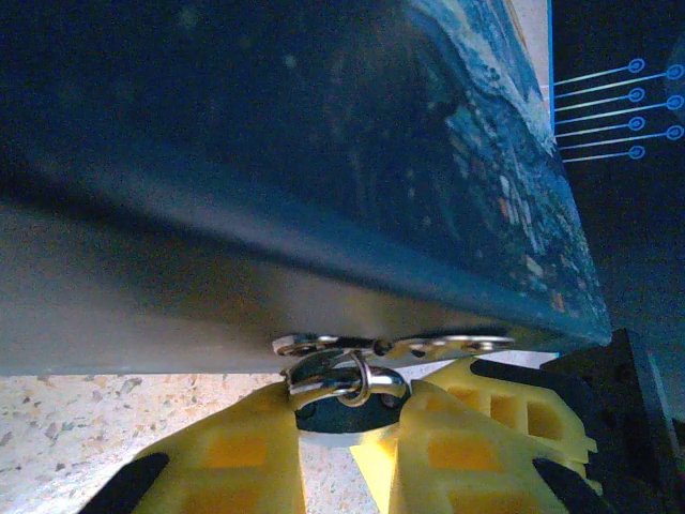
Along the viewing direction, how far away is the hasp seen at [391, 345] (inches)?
About 3.2 in.
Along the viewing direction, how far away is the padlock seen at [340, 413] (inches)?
About 3.0 in.
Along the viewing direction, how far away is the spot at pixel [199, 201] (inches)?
About 1.4 in.
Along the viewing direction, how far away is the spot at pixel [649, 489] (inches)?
About 4.5 in.
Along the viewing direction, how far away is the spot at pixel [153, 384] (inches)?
About 4.9 in.
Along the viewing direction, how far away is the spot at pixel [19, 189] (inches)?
About 1.1 in.
